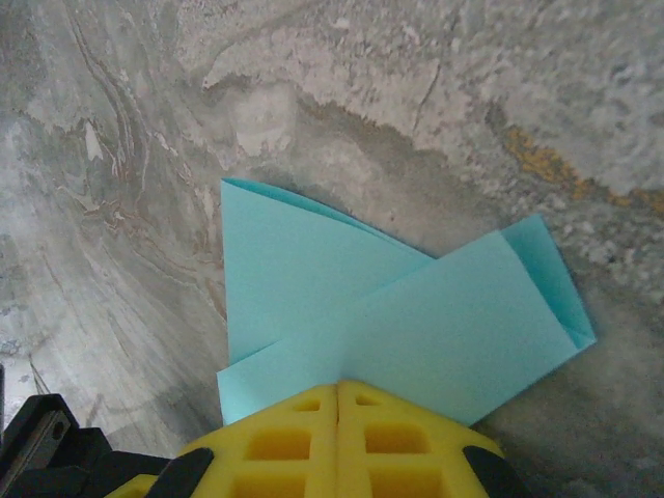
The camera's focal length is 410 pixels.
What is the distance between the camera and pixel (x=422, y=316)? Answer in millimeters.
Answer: 72
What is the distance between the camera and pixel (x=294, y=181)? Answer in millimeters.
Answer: 91
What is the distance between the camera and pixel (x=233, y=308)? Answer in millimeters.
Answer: 116
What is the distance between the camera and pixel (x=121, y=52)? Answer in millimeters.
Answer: 142
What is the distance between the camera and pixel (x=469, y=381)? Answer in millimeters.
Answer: 68
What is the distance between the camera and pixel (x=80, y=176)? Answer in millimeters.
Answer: 214
